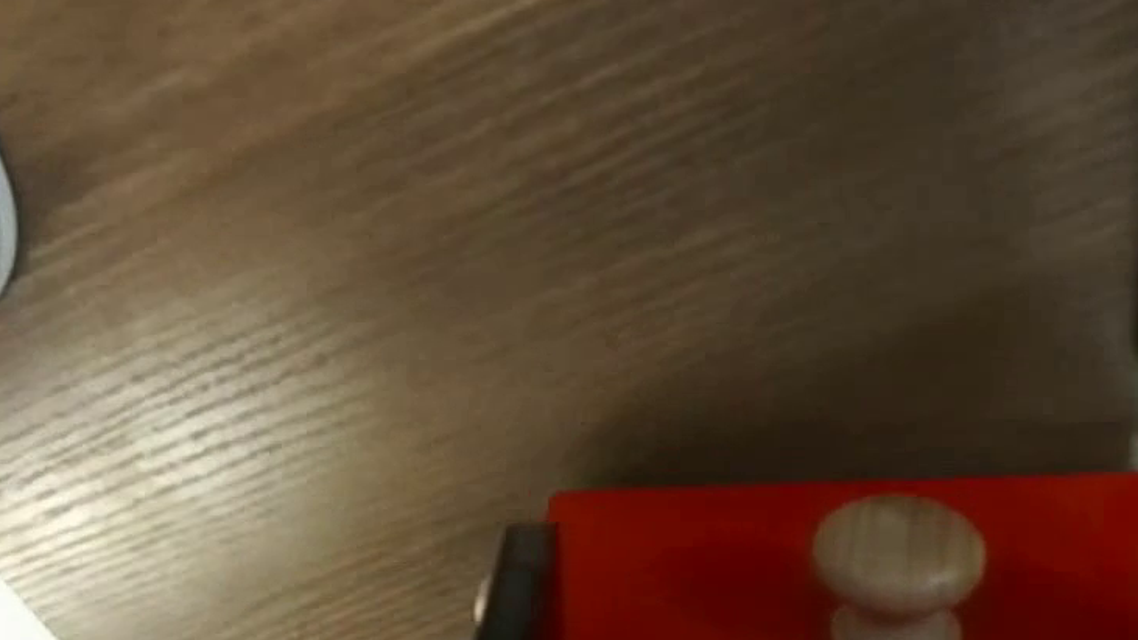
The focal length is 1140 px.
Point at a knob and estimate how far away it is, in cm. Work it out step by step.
Location: (899, 555)
Edges: (827, 587), (976, 587)
Size in the image = 976 - 827 = 149 px
Actual size ≈ 2.1 cm
Depth = focal length · actual size / size in the image = 1140 · 2.1 / 149 = 16.1 cm
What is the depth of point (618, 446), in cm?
22.7
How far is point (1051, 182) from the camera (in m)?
0.20
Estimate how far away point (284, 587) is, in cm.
25.1
